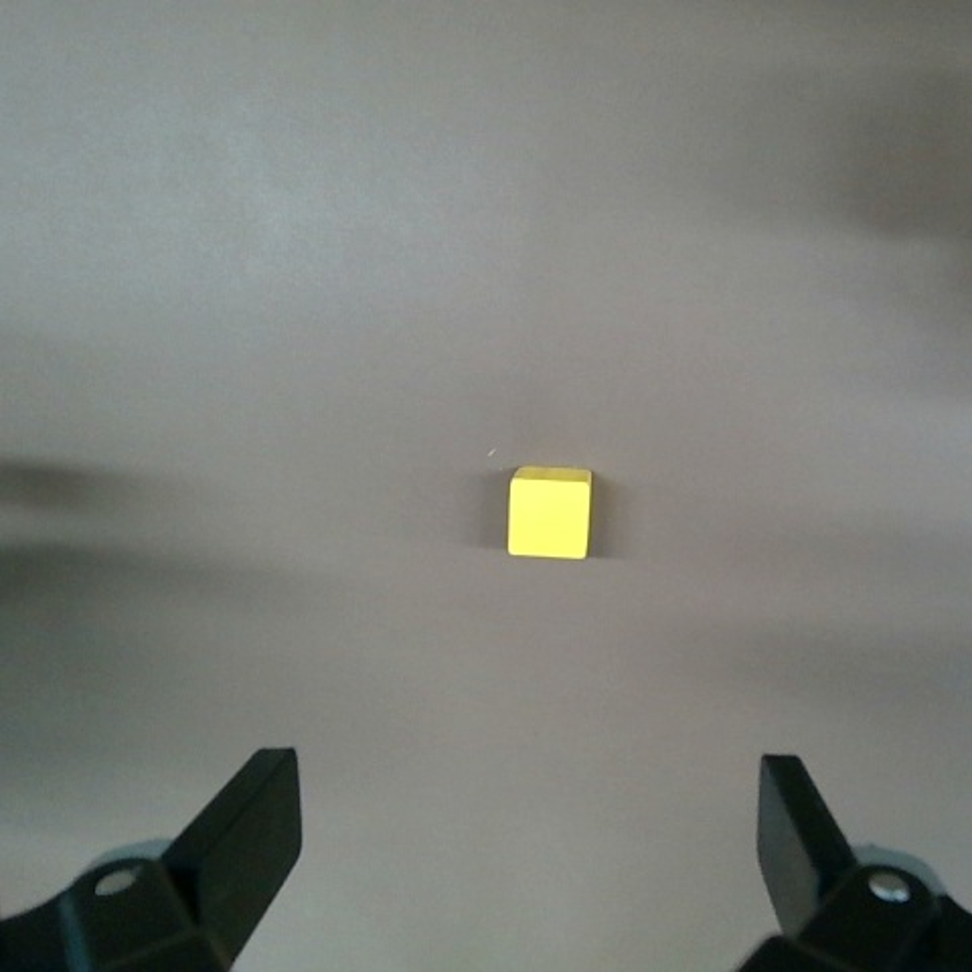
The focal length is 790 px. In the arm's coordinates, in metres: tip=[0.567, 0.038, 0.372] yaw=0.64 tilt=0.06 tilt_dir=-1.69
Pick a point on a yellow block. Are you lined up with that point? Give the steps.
Yellow block: at (549, 513)
Spot straight below the gripper: (588, 501)
Gap right in the picture ≈ -0.025 m
Gap up in the picture ≈ -0.008 m
Picture right, in the arm's axes = (cos(yaw), sin(yaw)) = (cos(0.64), sin(0.64)) = (0.802, 0.597)
Picture up, in the arm's axes = (-sin(yaw), cos(yaw)) = (-0.597, 0.802)
Move = gap right × picture right + gap up × picture up = -0.025 × (0.802, 0.597) + (-0.008) × (-0.597, 0.802) = (-0.015, -0.021) m
Target = tip + move = (0.567, 0.038) + (-0.015, -0.021) = (0.552, 0.017) m
Distance to move = √((-0.015)² + (-0.021)²) = 0.026 m
Lined up (within 0.02 m)? 0.026 ≥ 0.02, so no
